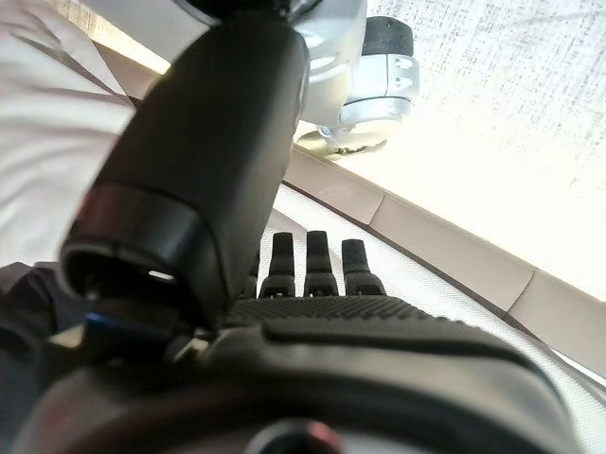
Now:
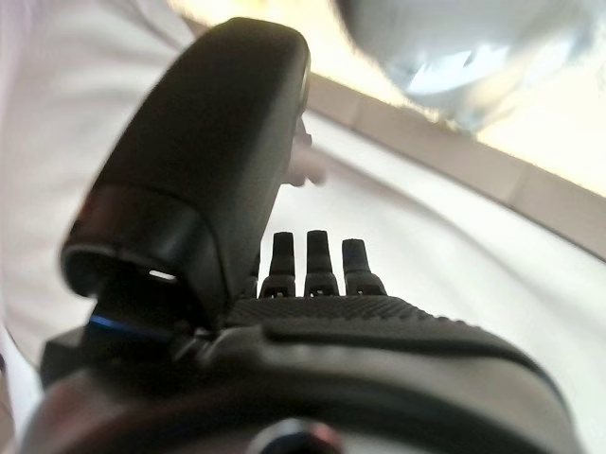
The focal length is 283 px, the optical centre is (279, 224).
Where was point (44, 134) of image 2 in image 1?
out of view
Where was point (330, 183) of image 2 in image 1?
hidden
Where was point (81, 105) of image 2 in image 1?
out of view
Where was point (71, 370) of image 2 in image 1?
on the gripper
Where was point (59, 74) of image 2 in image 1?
out of view
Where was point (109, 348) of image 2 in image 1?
on the gripper
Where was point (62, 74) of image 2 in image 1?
out of view
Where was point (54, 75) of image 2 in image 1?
out of view
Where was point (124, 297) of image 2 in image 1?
on the gripper
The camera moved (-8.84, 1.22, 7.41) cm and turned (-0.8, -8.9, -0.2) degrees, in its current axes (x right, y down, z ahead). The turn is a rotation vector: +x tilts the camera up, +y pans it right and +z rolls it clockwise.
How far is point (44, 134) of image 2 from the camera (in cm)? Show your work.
In image 1: out of view, so can't triangulate
Depth ≈ 44.0 cm
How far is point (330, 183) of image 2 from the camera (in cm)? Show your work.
In image 1: hidden, so can't triangulate
Depth ≈ 36.6 cm
